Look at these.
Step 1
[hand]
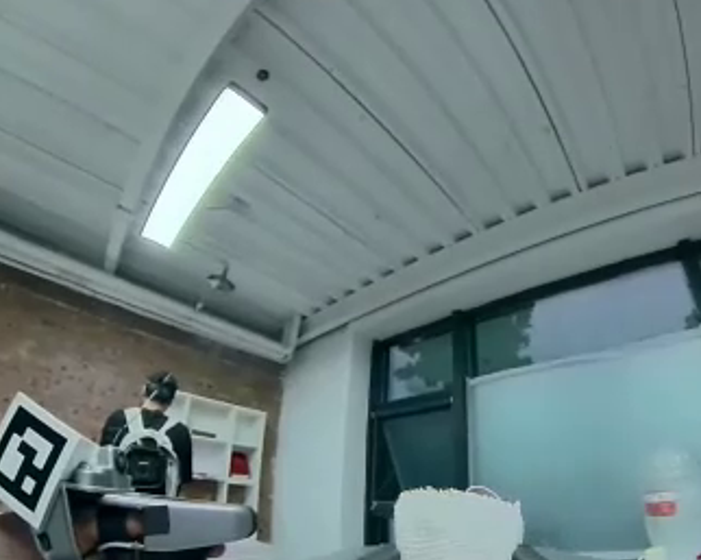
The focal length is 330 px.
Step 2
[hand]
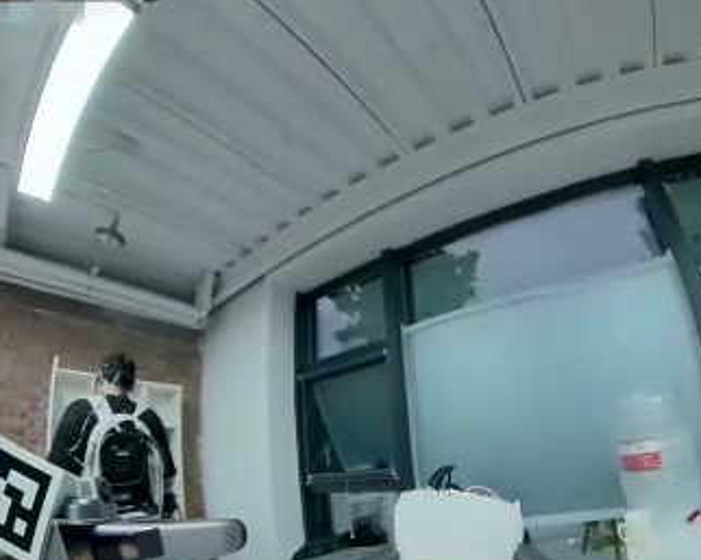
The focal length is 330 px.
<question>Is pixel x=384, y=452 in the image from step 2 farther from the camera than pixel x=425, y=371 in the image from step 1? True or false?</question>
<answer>False</answer>
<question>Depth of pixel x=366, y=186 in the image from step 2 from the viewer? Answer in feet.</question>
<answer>7.2</answer>
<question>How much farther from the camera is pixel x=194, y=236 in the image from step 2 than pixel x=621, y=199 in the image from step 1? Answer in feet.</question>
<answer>3.7</answer>
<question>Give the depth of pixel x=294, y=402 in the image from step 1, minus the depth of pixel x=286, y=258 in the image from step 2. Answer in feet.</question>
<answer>2.2</answer>
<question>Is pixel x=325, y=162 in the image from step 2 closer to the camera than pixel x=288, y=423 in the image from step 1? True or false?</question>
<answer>True</answer>
